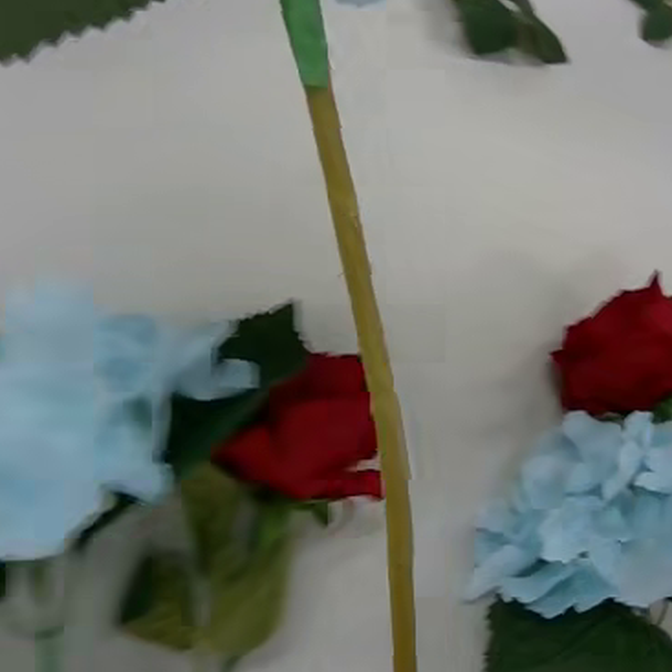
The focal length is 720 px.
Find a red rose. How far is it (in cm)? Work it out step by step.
Location: (634, 348)
Endpoints: (604, 307), (656, 406)
Size in the image = sqrt((656 - 604)**2 + (406 - 307)**2) = 112 px
Real size ~ 5.9 cm
Distance = focal length * real size / size in the image = 720 * 5.9 / 112 = 37.9 cm
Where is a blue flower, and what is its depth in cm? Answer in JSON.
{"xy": [636, 511], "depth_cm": 33.4}
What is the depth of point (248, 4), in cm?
38.1
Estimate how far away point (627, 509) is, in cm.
33.6
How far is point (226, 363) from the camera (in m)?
0.262
